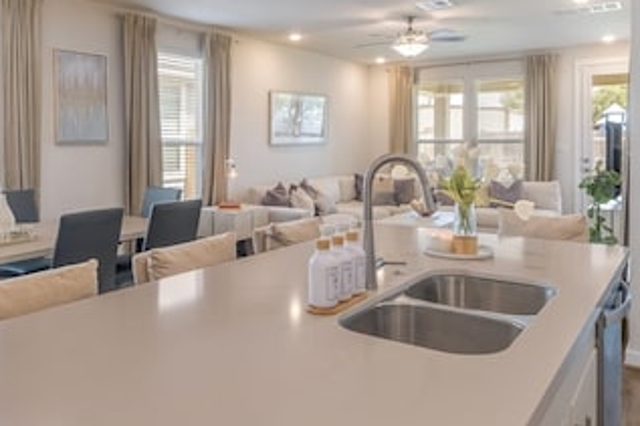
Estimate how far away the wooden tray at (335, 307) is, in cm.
143.3
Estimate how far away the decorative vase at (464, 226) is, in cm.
212.2
